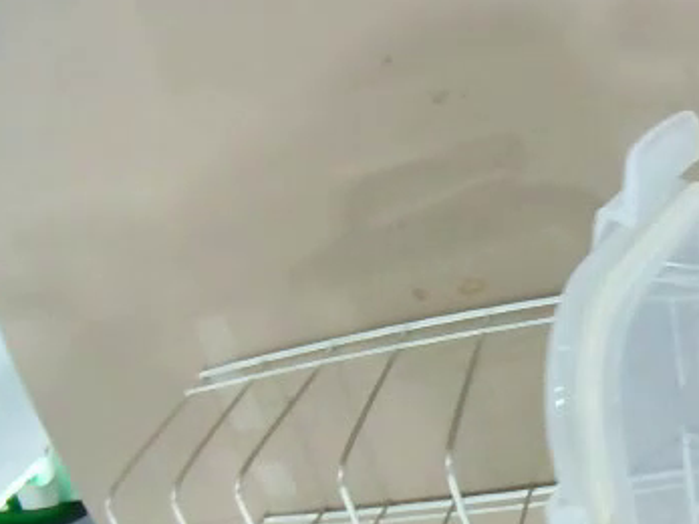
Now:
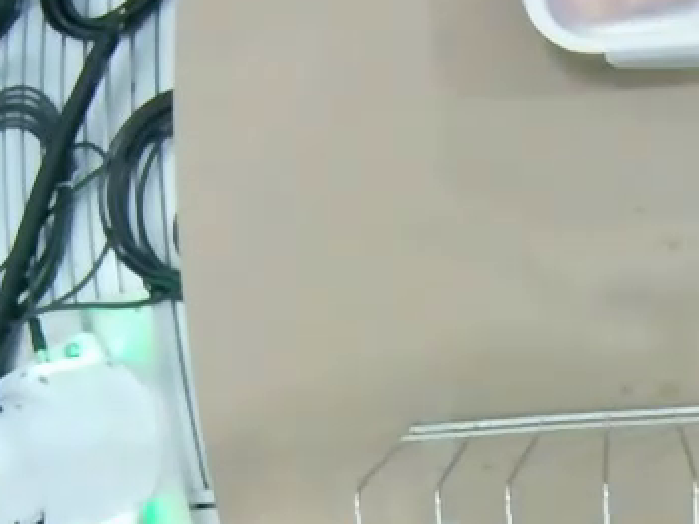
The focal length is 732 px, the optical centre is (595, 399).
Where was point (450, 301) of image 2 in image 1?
[200, 221]
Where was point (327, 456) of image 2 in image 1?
[138, 411]
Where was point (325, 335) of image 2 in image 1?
[97, 285]
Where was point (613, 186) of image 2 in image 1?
[347, 36]
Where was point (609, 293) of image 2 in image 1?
[369, 176]
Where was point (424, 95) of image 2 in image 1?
out of view
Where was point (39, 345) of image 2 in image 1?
out of view
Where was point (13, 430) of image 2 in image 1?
out of view
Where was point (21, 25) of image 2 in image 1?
out of view
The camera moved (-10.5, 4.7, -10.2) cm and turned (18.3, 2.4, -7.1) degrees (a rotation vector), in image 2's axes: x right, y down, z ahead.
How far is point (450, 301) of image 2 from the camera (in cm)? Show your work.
In image 1: (200, 221)
Lens distortion: too large to triangulate
Estimated depth: about 39.9 cm
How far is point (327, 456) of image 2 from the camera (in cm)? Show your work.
In image 1: (138, 411)
Lens distortion: too large to triangulate
Estimated depth: about 41.9 cm
